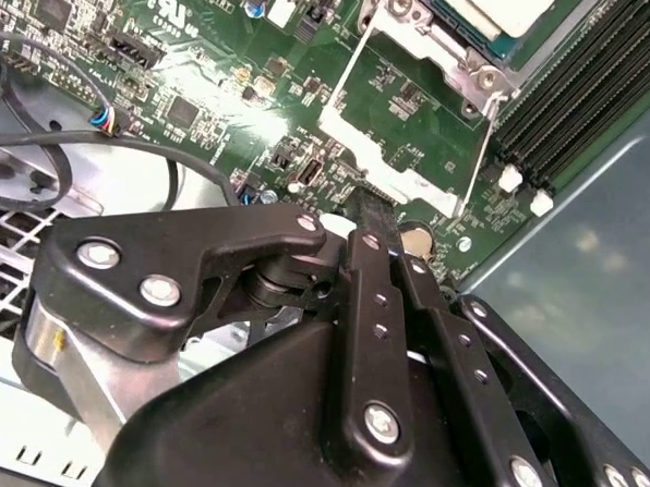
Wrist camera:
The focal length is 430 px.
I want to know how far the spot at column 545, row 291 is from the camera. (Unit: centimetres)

18.5 centimetres

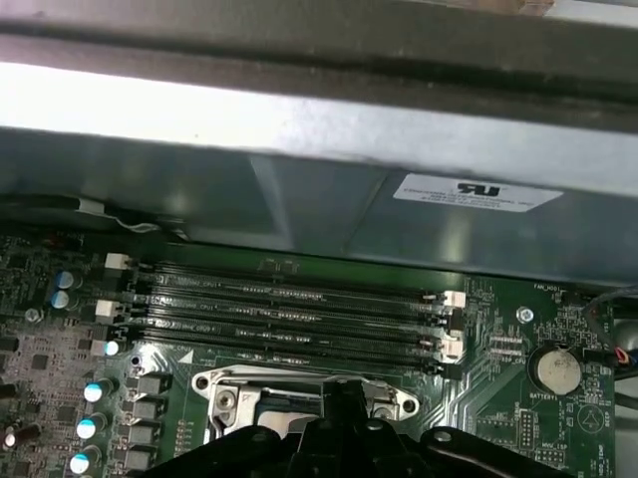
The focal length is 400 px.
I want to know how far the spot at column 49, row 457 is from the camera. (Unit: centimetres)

17.2 centimetres

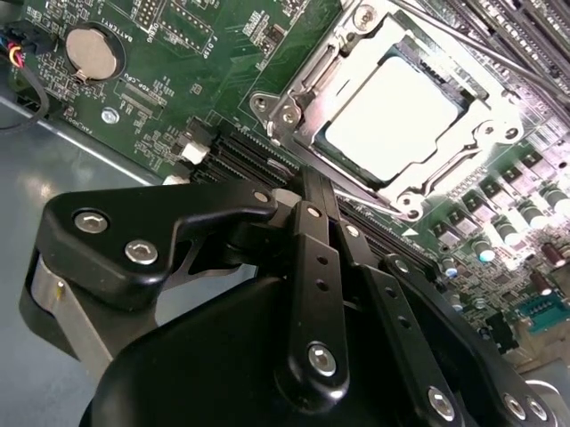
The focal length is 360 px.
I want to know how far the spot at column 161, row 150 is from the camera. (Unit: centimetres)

17.0 centimetres

